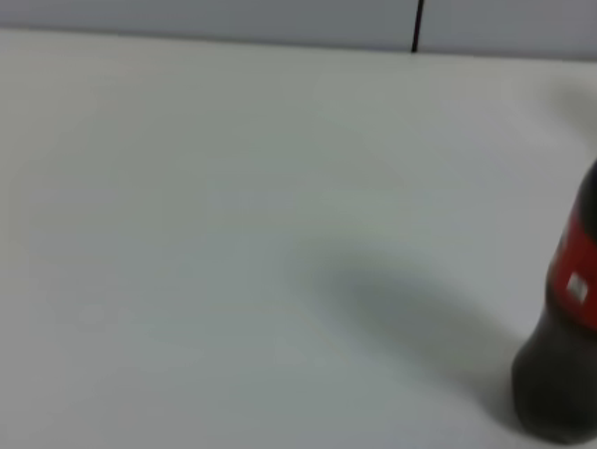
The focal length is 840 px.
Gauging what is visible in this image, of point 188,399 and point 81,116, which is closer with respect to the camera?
point 188,399

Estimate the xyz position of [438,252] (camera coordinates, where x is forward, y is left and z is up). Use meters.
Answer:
(0.514, -0.085, -0.017)

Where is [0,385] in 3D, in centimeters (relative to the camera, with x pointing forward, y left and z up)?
(43.5, 15.4, -8.3)

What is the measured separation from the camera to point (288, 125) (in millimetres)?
590

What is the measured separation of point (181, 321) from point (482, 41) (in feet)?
1.123

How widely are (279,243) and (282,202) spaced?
36 mm

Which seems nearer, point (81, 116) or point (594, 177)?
point (594, 177)

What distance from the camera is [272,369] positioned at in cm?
44.9

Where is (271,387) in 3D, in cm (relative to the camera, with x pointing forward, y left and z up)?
(44.1, 1.4, -8.6)

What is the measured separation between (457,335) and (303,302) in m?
0.089

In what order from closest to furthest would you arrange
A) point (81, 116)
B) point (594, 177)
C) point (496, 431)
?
1. point (594, 177)
2. point (496, 431)
3. point (81, 116)

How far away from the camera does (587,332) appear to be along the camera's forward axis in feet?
1.144

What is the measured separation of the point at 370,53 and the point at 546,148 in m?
0.156

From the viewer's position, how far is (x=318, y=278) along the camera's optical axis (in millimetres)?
494

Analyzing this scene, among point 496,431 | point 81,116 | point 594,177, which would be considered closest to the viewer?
point 594,177

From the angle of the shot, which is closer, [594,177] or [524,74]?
[594,177]

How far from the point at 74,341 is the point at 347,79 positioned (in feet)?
0.953

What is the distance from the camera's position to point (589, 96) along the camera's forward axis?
2.069 feet

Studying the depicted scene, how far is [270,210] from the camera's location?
0.531m

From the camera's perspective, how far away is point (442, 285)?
496 mm

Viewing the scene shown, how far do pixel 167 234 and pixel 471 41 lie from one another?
29.8 centimetres

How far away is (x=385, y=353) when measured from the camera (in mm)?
460

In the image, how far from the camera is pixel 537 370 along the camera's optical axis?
399 millimetres
